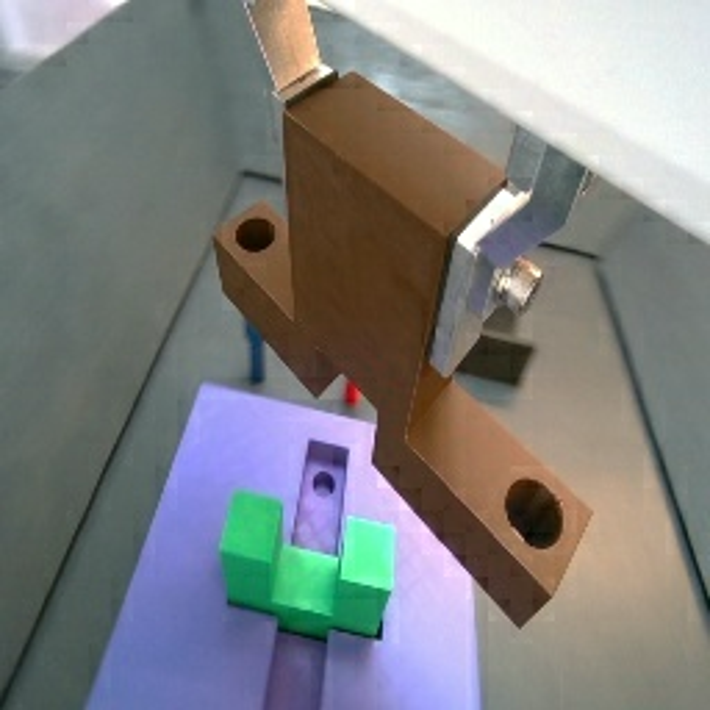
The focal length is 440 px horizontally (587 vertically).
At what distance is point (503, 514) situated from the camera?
0.156 meters

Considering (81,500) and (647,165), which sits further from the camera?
(81,500)

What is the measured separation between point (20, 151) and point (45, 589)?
0.274 m

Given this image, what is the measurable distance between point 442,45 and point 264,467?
11.52 inches

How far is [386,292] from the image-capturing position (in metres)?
0.137

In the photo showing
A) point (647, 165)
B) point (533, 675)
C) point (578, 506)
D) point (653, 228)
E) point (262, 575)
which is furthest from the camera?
point (653, 228)

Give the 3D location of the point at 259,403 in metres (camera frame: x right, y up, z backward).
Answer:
(-0.074, -0.029, -0.367)

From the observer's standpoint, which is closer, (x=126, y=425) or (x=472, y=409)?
(x=472, y=409)

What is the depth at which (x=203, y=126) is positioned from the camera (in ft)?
1.947

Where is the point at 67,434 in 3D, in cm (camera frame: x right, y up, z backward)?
(-22.6, -4.6, -35.0)

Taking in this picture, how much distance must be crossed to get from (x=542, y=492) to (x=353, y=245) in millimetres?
101

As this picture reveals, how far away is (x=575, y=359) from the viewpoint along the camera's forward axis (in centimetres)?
52.4

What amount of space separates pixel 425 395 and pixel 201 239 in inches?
17.71

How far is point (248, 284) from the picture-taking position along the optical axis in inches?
8.52

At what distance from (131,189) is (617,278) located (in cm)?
63.0

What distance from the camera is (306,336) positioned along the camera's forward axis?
195 millimetres

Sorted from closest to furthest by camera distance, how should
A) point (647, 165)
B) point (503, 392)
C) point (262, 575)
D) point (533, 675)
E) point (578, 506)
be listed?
point (647, 165) → point (578, 506) → point (262, 575) → point (533, 675) → point (503, 392)

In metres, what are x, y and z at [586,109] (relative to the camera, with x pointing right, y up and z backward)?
(0.035, 0.027, -0.063)

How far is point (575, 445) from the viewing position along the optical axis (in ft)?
1.485

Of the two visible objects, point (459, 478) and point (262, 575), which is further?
point (262, 575)

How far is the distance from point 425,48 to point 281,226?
15.8 cm

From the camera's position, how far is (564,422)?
467 millimetres

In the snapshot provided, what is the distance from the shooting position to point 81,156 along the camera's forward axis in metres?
0.421
